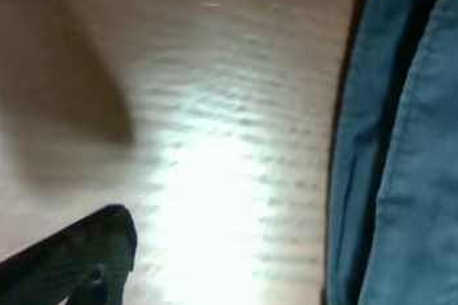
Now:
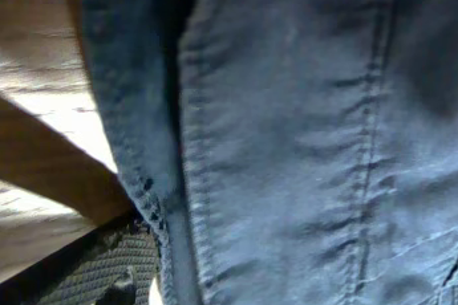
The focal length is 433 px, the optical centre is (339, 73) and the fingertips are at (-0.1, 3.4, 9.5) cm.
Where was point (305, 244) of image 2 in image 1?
[455, 197]
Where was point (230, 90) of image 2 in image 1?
[448, 48]
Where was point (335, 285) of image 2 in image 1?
out of view
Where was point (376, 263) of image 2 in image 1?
out of view
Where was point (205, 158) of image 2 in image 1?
[414, 95]
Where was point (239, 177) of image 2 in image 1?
[431, 118]
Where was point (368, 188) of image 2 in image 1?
out of view
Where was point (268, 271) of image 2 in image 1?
[422, 211]
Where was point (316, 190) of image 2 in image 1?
out of view
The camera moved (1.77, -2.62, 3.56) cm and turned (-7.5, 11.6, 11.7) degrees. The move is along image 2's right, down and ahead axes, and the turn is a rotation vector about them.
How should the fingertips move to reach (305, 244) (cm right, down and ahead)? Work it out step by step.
In image 1: (455, 197)
Lens distortion: small
Corrected for the turn = (455, 197) rotated by (7.5, -11.6, -11.7) degrees = (379, 119)
Disparity in y = 119 - 244 = -125 px
Pixels from centre = 119 - 73 = 46 px
Depth = (focal length * move down - pixels from centre * move ahead) / disparity = (433 * (-2.62) - 46 * 3.56) / (-125) = (-1134.46 - 163.76) / (-125) = -1298.22 / (-125) = 10.4 cm
Right of the camera = (x - centre x) * depth / focal length = (305 - 339) * 10.4 / 433 = -0.8 cm
Down from the camera = (y - centre y) * depth / focal length = (244 - 73) * 10.4 / 433 = 4.1 cm
From the fingertips = (right, down, depth) - fingertips = (-0.8, 4.1, 10.4) - (-0.1, 3.4, 9.5) = (-0.7, 0.7, 0.9) cm
Would closing now pinch that exact spot? yes
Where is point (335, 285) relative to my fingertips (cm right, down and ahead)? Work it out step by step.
In image 1: out of view, so can't triangulate
Depth by eye: about 12.1 cm
Right of the camera = (x - centre x) * depth / focal length = (335 - 339) * 12.1 / 433 = -0.1 cm
Down from the camera = (y - centre y) * depth / focal length = (285 - 73) * 12.1 / 433 = 5.9 cm
From the fingertips = (right, down, depth) - fingertips = (-0.1, 5.9, 12.1) - (-0.1, 3.4, 9.5) = (0.0, 2.5, 2.6) cm
Would closing now pinch that exact spot? no
